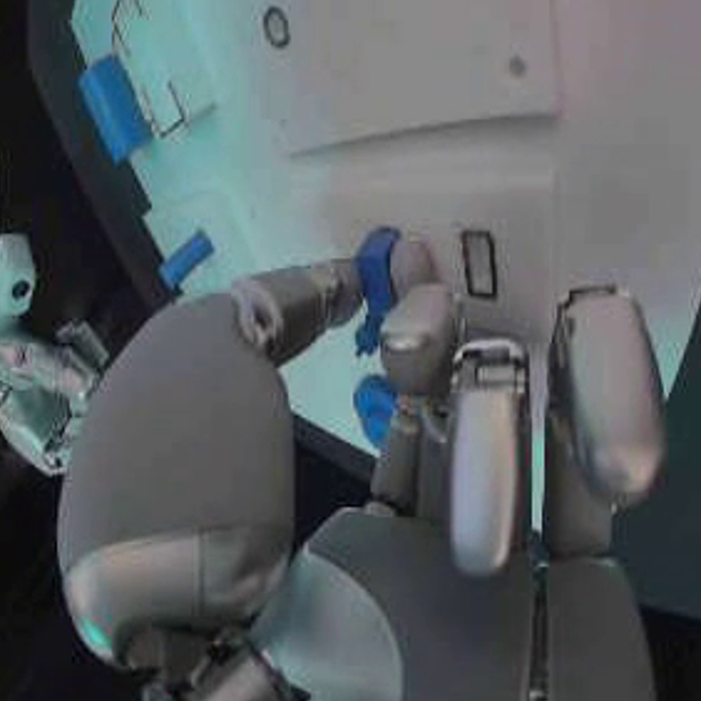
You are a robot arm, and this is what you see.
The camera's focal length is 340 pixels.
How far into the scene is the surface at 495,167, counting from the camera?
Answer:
95 millimetres
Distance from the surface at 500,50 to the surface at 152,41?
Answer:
155 millimetres
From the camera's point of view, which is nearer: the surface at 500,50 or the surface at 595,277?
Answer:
The surface at 500,50
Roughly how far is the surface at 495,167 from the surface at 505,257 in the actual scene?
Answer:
25 millimetres
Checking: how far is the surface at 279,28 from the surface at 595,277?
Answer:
133 millimetres
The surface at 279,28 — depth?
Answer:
99 millimetres
